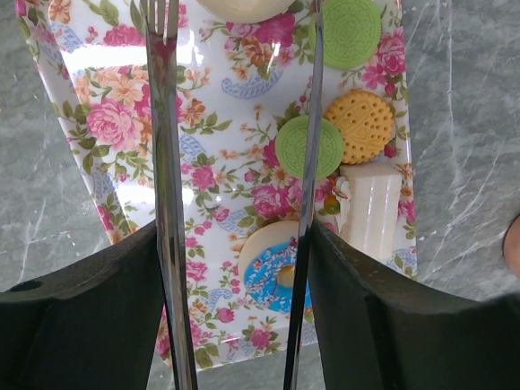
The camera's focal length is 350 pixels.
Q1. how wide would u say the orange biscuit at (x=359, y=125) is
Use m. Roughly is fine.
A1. Looks like 0.04 m.

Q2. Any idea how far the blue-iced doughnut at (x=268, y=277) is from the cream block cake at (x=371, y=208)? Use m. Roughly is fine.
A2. Roughly 0.08 m in a straight line.

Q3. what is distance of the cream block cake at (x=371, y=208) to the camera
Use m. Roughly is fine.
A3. Somewhere near 0.23 m.

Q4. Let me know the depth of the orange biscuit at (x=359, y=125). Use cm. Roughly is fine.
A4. Somewhere near 23 cm.

